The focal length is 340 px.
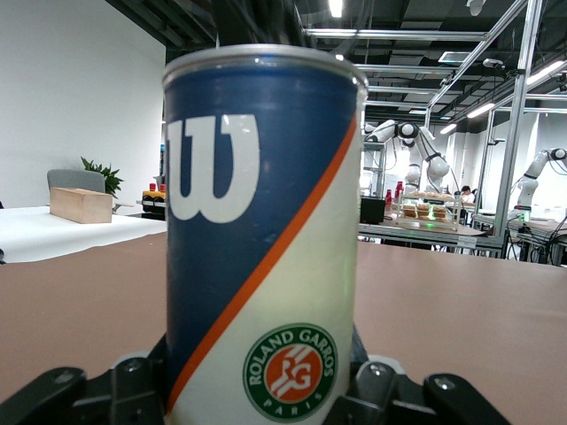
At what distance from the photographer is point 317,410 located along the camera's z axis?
0.341 ft

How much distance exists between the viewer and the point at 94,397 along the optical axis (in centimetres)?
10.4

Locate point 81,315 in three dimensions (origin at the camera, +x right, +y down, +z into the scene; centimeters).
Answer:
(-23.5, 11.4, 39.1)

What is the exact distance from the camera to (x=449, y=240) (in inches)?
62.89

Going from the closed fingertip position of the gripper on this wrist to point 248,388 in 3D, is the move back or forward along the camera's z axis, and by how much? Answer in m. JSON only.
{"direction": "back", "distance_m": 0.066}

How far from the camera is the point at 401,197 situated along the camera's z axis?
1.971m

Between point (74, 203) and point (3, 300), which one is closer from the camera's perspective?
point (3, 300)

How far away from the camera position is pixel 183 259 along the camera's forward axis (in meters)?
0.101

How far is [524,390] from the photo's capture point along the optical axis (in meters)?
0.318

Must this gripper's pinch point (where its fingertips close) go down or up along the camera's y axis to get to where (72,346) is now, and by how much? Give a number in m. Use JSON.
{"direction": "down", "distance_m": 0.062}

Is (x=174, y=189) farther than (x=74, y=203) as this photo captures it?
No

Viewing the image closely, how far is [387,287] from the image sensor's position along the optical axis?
24.25 inches

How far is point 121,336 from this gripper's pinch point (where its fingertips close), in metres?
0.254

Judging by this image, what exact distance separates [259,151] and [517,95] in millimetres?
1819

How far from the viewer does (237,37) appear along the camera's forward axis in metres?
0.109

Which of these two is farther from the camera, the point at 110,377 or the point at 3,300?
the point at 3,300

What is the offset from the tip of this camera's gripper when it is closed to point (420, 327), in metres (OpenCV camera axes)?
(0.186, 0.083, 0.282)

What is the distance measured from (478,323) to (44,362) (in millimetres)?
511

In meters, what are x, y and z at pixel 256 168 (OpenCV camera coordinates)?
(-0.008, -0.013, 0.092)

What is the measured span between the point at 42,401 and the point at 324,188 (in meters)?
0.097

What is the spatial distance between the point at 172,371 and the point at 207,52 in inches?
3.77

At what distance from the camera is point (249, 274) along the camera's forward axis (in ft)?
0.314

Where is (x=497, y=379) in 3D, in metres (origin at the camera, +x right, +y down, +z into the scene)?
(0.207, 0.160, 0.334)

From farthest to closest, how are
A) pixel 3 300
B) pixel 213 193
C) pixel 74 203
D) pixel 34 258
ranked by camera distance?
pixel 74 203, pixel 34 258, pixel 3 300, pixel 213 193

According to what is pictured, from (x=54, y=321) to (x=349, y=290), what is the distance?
38.8 centimetres

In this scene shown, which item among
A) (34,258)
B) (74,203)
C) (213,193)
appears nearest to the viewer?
(213,193)
